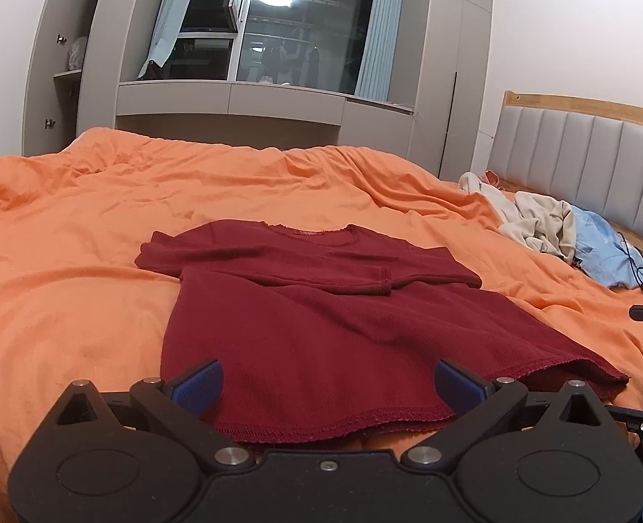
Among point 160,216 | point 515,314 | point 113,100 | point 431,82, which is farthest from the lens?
point 431,82

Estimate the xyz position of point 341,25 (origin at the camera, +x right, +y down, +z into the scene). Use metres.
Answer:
(0.161, -2.091, 2.353)

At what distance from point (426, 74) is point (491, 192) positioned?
1.21 meters

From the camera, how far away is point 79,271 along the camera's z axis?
243mm

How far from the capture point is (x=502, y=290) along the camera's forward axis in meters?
0.47

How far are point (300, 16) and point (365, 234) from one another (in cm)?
261.8

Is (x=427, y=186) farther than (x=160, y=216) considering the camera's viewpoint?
Yes

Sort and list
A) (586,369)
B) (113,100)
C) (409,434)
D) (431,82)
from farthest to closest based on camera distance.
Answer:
(431,82) > (113,100) > (586,369) > (409,434)

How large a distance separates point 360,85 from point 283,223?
201.5cm

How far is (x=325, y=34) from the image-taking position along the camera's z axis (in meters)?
2.36

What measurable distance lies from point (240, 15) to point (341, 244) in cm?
236.5

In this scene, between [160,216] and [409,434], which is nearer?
[409,434]

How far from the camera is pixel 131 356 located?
15.0 centimetres

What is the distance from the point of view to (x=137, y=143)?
3.607ft

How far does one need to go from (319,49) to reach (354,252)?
8.616ft

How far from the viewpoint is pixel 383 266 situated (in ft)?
1.58

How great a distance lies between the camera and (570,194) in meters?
1.11

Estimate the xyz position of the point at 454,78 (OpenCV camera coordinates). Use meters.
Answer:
(0.902, -1.278, 1.888)

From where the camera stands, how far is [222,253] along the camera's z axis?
43.7 cm

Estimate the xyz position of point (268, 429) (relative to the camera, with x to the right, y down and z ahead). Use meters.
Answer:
(-0.024, 0.072, 0.128)

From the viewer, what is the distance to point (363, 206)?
933mm

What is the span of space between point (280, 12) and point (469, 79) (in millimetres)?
1627
